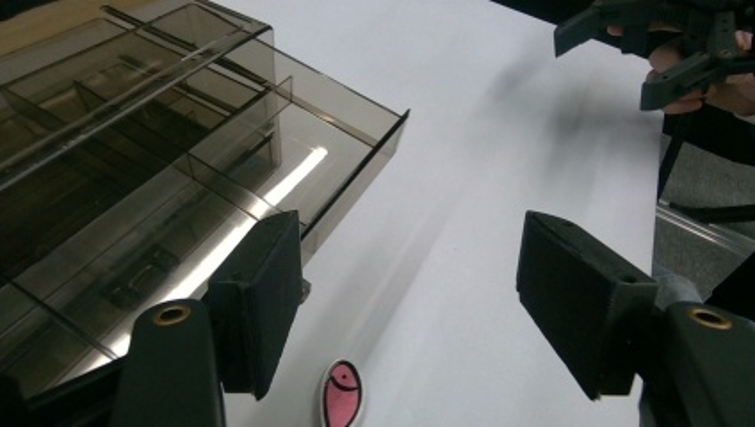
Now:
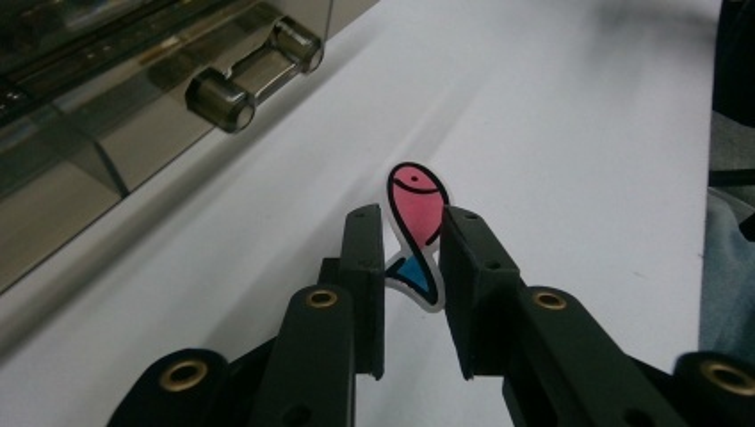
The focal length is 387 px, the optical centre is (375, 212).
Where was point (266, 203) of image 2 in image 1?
hidden
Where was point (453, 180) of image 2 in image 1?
[425, 311]
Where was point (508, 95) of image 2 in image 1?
[474, 218]
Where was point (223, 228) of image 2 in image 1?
hidden
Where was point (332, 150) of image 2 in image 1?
[326, 291]
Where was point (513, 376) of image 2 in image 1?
on the gripper
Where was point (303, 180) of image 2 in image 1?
[303, 322]
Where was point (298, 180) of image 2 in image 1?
[299, 322]
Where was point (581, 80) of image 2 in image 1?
[539, 195]
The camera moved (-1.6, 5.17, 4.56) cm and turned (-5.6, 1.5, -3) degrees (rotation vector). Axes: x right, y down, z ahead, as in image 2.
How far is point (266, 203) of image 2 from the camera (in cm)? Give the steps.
Same point in image 1: hidden, so can't triangulate
Depth: about 16.1 cm
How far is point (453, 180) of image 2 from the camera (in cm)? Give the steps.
Same point in image 1: (425, 311)
Lens distortion: small
Corrected for the turn = (425, 311) rotated by (5.6, -1.5, 3) degrees = (410, 273)
Disparity in y = 273 - 180 = 93 px
Pixels from centre = 273 - 212 = 61 px
Depth = (focal length * move down - pixels from centre * move ahead) / disparity = (387 * 5.17 - 61 * 4.56) / 93 = (2000.79 - 278.16) / 93 = 1722.63 / 93 = 18.5 cm
